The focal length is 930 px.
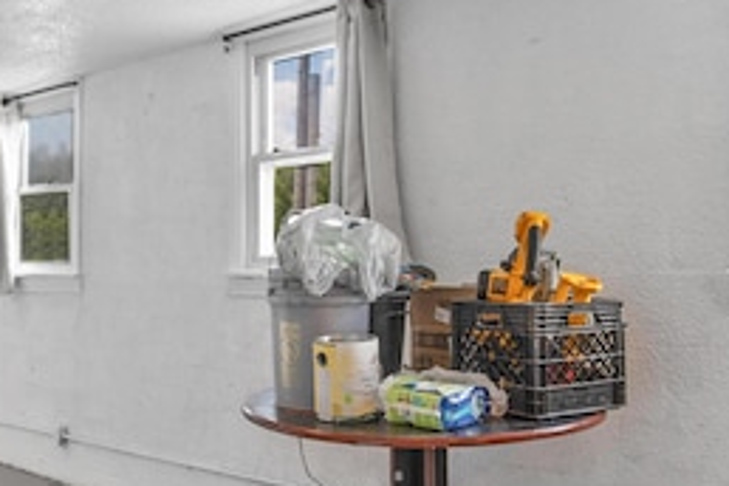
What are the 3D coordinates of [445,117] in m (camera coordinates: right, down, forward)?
(0.29, -0.47, 3.68)

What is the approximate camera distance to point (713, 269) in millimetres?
3074

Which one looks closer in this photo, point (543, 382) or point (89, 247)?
point (543, 382)

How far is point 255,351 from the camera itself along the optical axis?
14.0 feet

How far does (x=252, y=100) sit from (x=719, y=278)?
2215mm

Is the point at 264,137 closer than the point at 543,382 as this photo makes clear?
No

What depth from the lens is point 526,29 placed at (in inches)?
137

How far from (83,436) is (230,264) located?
61.7 inches

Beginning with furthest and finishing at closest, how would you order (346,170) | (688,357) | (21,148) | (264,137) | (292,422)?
1. (21,148)
2. (264,137)
3. (346,170)
4. (688,357)
5. (292,422)

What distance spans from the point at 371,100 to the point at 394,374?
123 centimetres

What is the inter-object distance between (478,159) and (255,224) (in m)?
1.24

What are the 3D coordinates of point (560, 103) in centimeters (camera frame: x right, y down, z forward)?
(65, -47, 339)

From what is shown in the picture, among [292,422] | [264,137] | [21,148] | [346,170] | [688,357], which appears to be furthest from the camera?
[21,148]

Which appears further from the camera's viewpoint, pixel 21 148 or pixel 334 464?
pixel 21 148

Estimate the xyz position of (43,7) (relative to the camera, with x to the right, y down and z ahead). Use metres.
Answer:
(-1.37, -1.00, 3.83)

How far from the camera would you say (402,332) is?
3252 mm

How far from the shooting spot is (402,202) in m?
3.75

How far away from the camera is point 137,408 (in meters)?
4.82

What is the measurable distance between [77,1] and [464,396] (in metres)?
2.38

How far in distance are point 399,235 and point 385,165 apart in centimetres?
28

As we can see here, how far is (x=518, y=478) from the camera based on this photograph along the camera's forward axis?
11.2 feet

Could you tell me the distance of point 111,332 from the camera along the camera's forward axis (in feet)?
16.4

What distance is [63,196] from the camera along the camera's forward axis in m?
5.43
